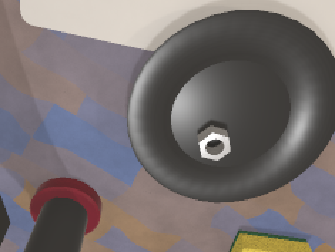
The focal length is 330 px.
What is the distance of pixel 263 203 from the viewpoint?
429 mm

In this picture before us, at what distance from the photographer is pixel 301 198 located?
427 mm

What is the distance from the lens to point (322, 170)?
0.406m

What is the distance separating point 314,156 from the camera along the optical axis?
1.240 feet

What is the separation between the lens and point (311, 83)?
340mm

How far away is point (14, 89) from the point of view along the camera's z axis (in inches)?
13.58
